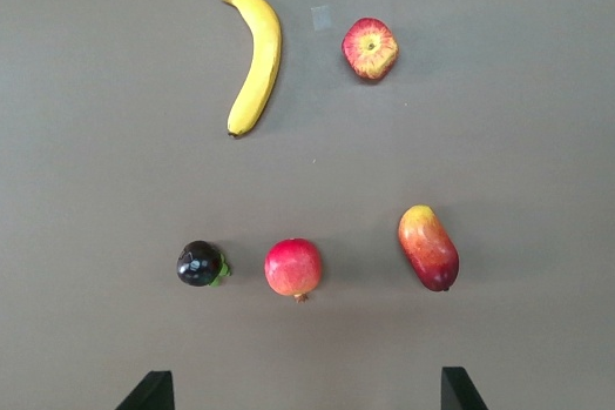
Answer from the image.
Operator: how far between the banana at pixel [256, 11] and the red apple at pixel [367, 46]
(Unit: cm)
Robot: about 15.5 cm
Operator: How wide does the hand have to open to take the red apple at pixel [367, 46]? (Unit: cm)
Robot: about 6.2 cm
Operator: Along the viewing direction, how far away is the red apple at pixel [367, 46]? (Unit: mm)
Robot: about 553 mm
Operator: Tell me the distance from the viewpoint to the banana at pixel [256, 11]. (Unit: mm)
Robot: about 583 mm
